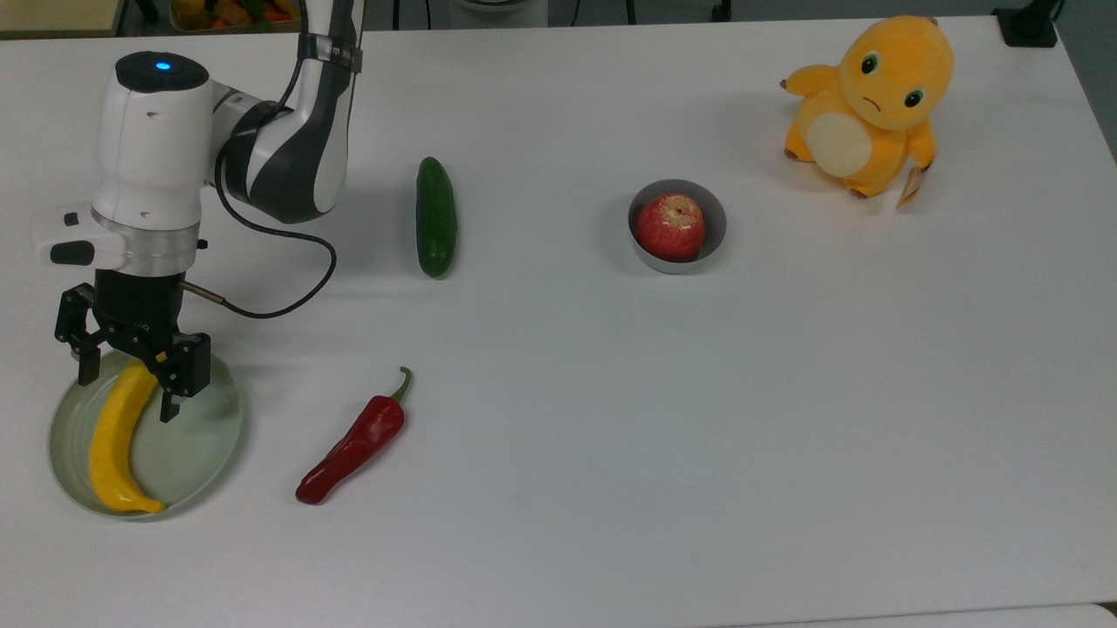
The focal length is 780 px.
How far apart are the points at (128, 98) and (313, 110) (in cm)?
14.9
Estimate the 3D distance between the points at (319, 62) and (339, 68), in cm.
1.7
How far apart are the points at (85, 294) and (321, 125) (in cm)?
28.6
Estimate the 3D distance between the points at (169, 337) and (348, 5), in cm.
35.0
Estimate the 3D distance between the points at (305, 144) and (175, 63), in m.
0.12
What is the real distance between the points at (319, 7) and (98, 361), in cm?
42.2
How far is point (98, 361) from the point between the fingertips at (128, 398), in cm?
4.8
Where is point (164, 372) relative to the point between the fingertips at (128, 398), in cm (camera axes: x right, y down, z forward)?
5.7, -3.0, -4.1
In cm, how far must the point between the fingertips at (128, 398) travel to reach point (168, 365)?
7.6
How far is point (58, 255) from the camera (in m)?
0.64
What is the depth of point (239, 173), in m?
0.70
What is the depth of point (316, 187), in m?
0.71
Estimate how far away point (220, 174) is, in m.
0.71
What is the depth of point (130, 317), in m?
0.70
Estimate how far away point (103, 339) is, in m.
0.74
